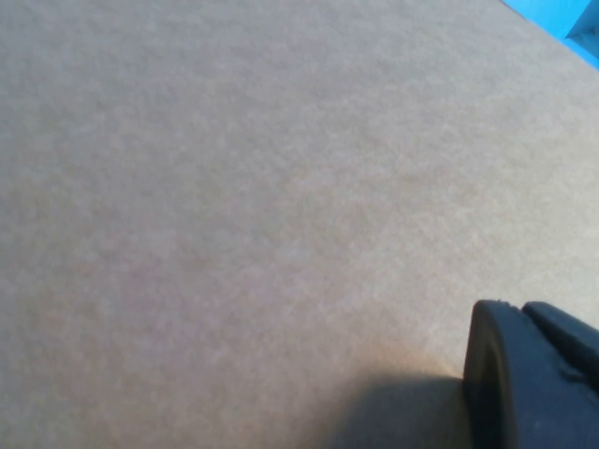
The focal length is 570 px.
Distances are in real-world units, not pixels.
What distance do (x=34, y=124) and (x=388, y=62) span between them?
14.0cm

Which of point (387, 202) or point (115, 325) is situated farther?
point (387, 202)

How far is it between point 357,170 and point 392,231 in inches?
0.98

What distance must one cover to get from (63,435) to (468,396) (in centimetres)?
8.0

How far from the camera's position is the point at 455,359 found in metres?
0.14

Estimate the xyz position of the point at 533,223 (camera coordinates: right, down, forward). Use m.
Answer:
(0.078, -0.002, 0.193)

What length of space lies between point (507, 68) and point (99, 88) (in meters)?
0.18

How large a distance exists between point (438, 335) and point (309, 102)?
3.62 inches

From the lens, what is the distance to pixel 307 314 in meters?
0.14

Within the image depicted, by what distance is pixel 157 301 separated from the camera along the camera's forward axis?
126 millimetres

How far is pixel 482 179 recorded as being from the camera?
0.20 meters

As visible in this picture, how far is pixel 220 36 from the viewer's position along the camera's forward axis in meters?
0.20

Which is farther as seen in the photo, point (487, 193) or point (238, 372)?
point (487, 193)

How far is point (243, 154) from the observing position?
0.548 feet

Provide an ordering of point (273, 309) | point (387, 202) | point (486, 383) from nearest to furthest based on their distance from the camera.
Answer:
1. point (486, 383)
2. point (273, 309)
3. point (387, 202)

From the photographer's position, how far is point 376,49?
0.24 meters

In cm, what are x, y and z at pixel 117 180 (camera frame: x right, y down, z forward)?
(-4.7, -1.3, 14.5)

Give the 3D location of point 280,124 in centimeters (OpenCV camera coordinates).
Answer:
(-0.7, -3.4, 18.2)

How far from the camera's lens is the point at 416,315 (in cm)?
14.9

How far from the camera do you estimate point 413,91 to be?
0.22 meters

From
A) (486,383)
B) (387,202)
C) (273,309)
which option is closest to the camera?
(486,383)

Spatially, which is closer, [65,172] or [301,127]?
[65,172]

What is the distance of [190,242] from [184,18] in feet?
0.34
